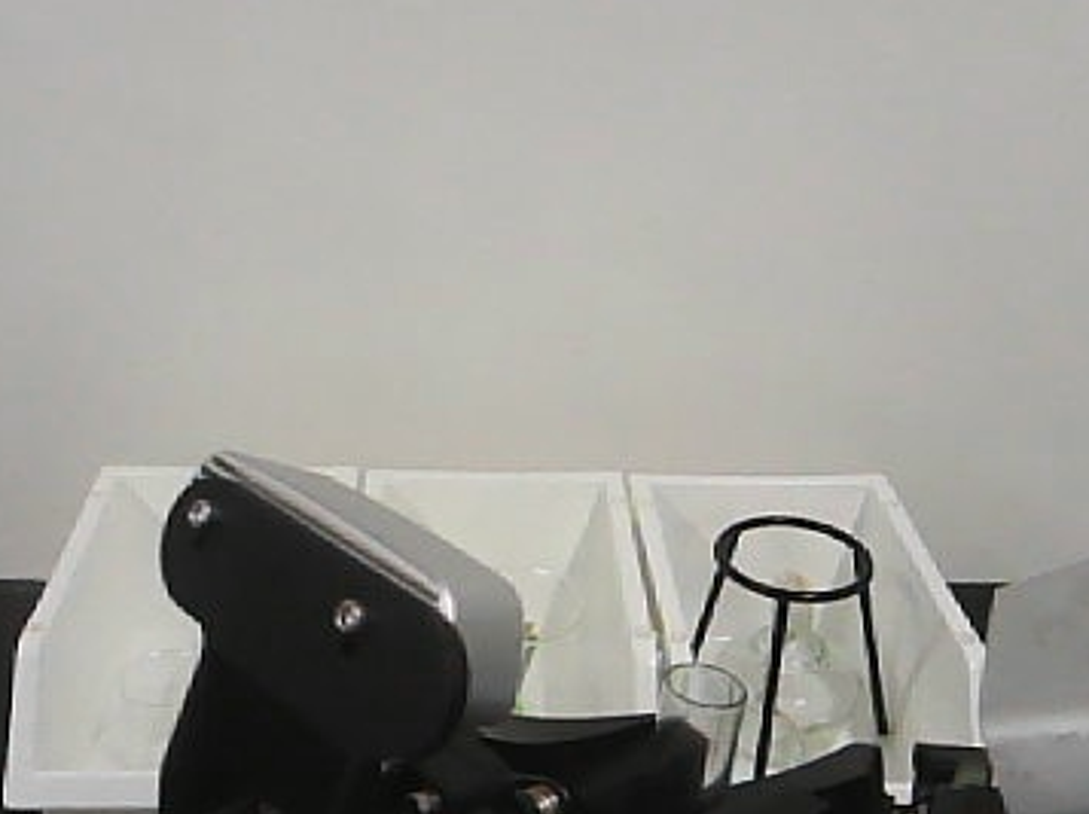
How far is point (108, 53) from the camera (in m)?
0.859
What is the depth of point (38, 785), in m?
0.722
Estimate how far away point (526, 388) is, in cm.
94.2
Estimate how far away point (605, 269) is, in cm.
91.1
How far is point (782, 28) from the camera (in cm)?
85.2
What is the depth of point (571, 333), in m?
0.927
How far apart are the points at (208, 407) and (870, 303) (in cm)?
41.5
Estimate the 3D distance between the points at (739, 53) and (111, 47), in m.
0.359
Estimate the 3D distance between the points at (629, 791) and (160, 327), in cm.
65.0
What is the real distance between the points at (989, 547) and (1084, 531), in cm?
6.3
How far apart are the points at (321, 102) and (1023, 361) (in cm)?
46.2
